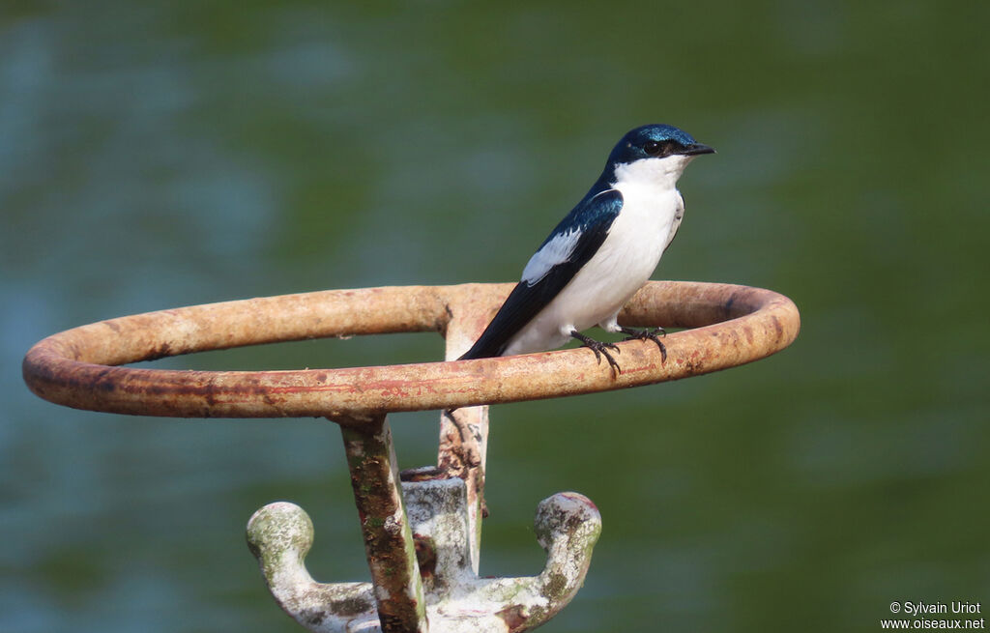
Query: how far apart the perched bird near <599, 251> and the rusty metal ring near <393, 388>
Result: 17.6 cm
Query: how long the rusty metal ring near <393, 388> is?
Result: 25.1 cm
Query: How wide should I open the fingers to get around the perched bird near <599, 251>?
Result: 5.8 cm
Query: At what distance from the camera does the perched bird near <599, 251> appear?
Result: 67.8 cm
Query: Give me the range from the camera to the rusty metal ring near <393, 388>.
Result: 52.4 cm
